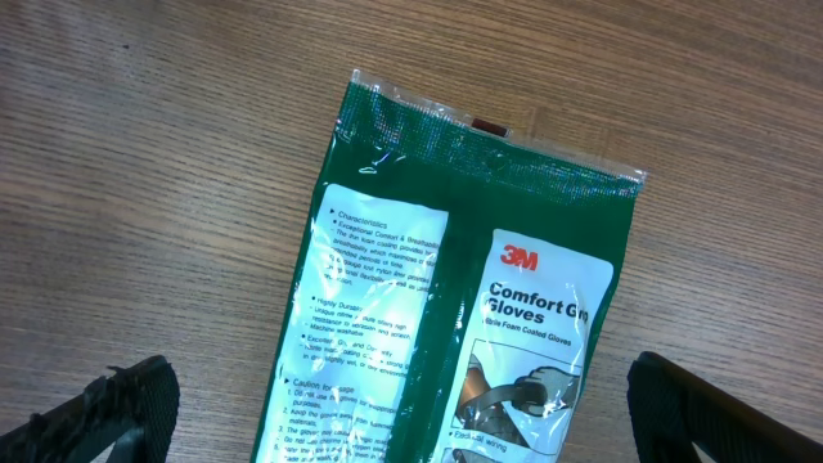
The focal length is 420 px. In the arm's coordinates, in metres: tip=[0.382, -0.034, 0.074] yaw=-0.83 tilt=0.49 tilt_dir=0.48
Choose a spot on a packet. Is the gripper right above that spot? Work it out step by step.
Packet: at (467, 233)
Where the gripper would land: (385, 320)
Error right in the image ≈ 0.033 m
Error up in the image ≈ 0.035 m
Image right, in the arm's axes = (cos(yaw), sin(yaw)) = (cos(-0.83), sin(-0.83)) = (0.675, -0.738)
Image up, in the arm's axes = (-sin(yaw), cos(yaw)) = (0.738, 0.675)
Move = error right * image right + error up * image up = 0.033 * (0.675, -0.738) + 0.035 * (0.738, 0.675) = (0.048, -0.001) m
Target = tip + move = (0.382, -0.034) + (0.048, -0.001) = (0.430, -0.035) m
Length of the move = sqrt(0.048^2 + (-0.001)^2) = 0.048 m
Lined up (within 0.02 m)? 0.048 >= 0.02, so no
